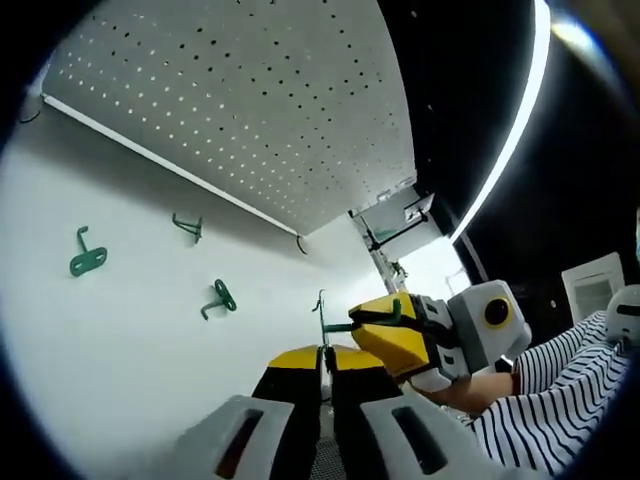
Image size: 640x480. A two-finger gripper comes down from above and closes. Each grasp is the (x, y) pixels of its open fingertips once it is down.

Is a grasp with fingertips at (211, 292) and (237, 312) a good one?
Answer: No

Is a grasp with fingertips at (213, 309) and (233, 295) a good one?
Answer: Yes

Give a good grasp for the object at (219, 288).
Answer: [[208, 302], [229, 288]]

